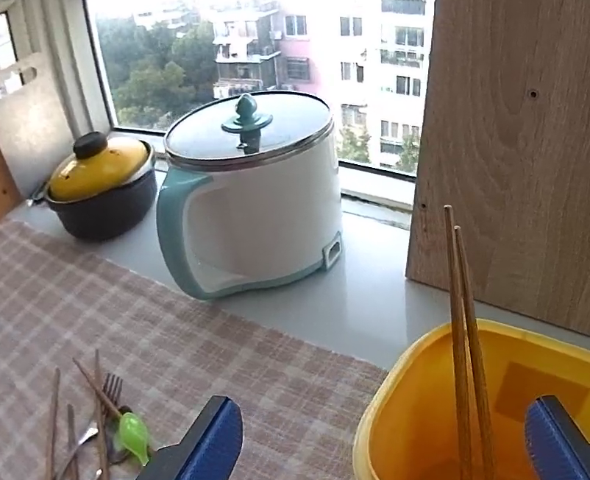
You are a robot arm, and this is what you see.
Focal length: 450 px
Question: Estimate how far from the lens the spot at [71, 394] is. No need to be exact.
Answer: 38 cm

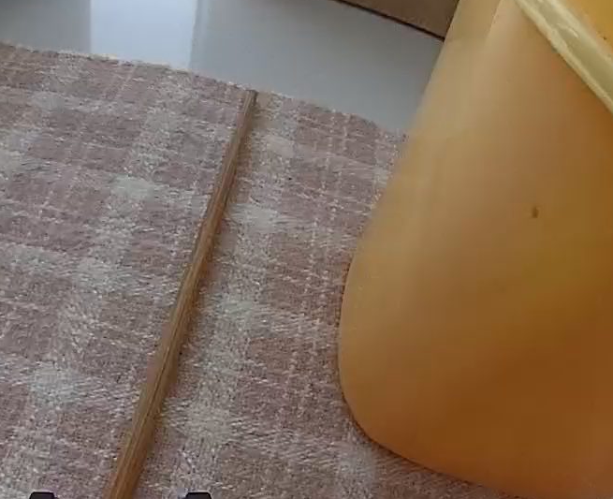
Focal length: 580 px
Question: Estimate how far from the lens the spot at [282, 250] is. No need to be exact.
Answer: 20 cm

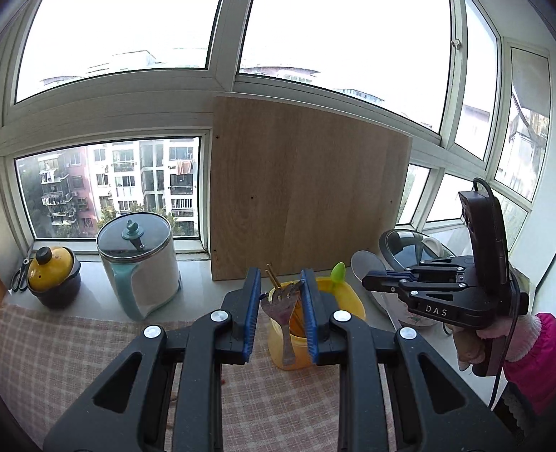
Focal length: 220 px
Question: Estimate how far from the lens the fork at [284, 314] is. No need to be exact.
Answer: 12 cm

